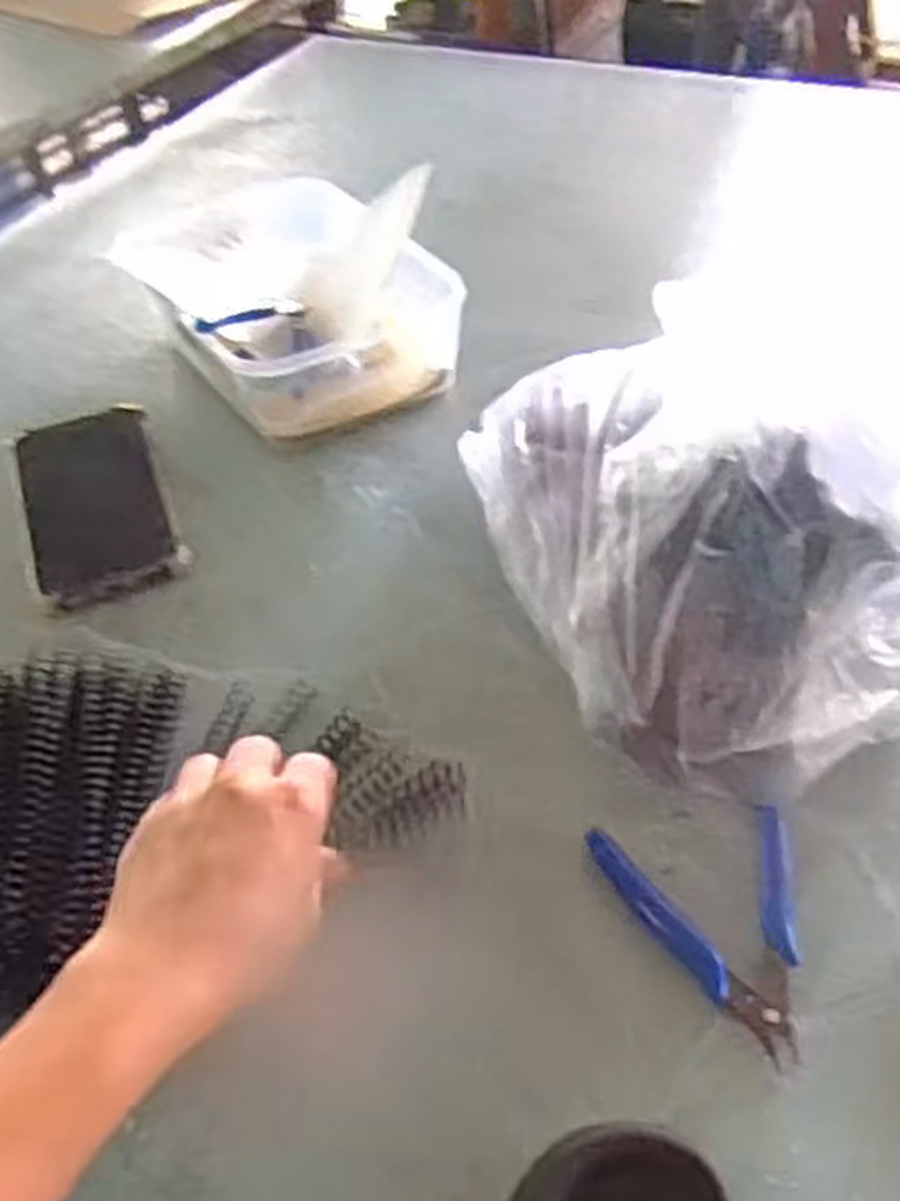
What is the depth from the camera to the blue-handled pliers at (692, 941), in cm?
45.1
